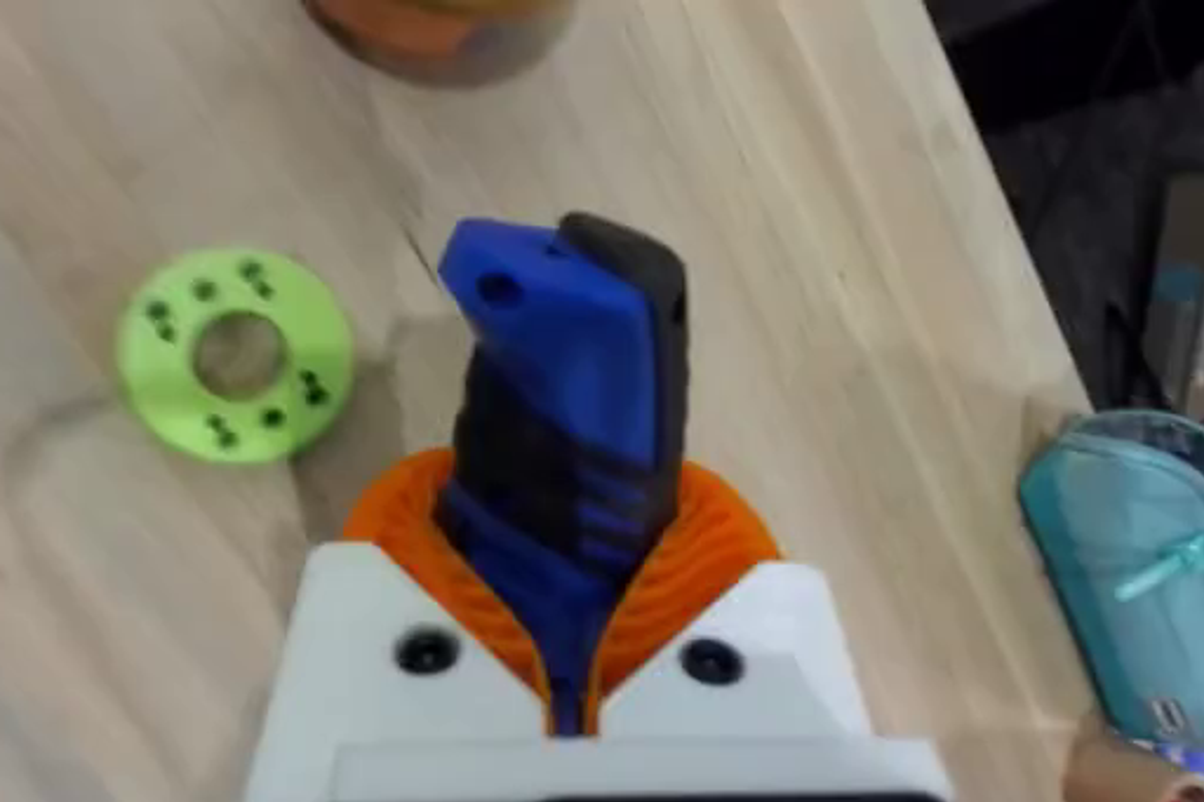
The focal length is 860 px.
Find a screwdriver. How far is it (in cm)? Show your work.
Pixel: (560, 424)
Edge pixels: (451, 471), (681, 476)
Span in the image = sqrt((681 - 451)**2 + (476 - 471)**2) = 230 px
True span ~ 4.4 cm
Depth = focal length * true span / span in the image = 860 * 4.4 / 230 = 16.5 cm
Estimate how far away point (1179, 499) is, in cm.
44.6
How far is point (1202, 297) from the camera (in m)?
1.50
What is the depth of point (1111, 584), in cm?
48.1
